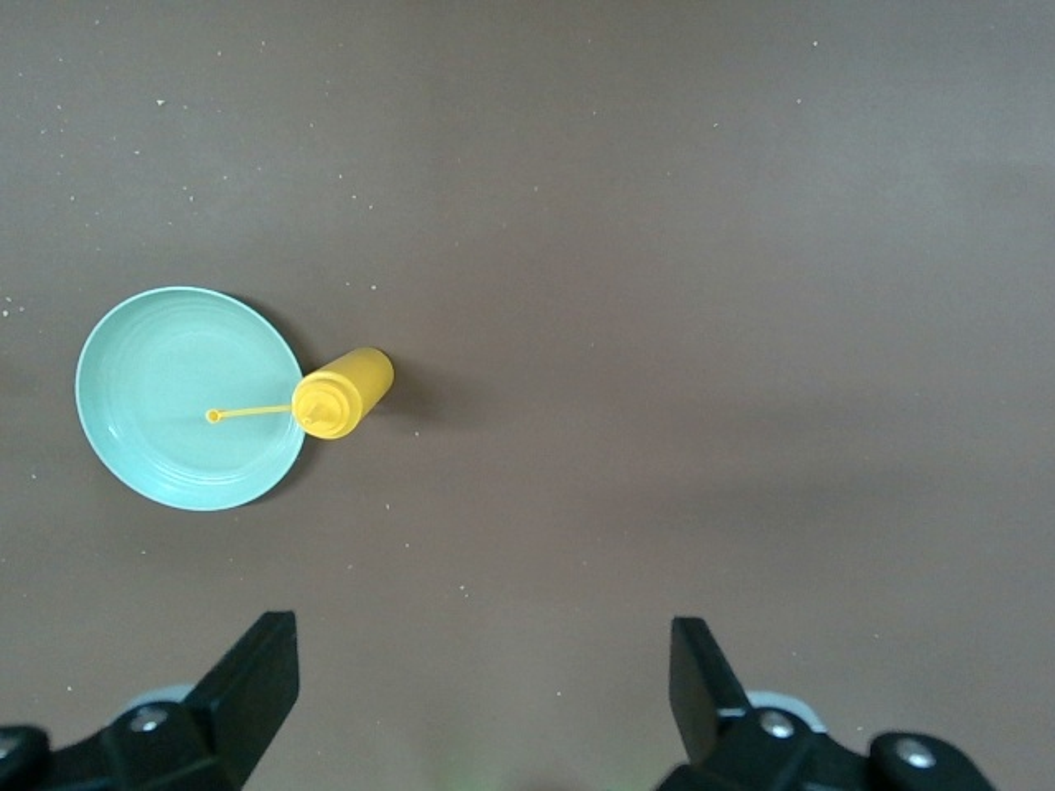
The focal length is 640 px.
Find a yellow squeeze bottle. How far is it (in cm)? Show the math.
Position in the image: (335, 396)
Edge pixels: (321, 369), (365, 412)
Apparent span = √((365 − 321)² + (412 − 369)²) = 62 px
Real span ≈ 4.2 cm
Depth = focal length × real span / apparent span = 640 × 4.2 / 62 = 43.4 cm
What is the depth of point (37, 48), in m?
0.512
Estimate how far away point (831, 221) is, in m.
0.554
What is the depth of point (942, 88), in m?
0.534
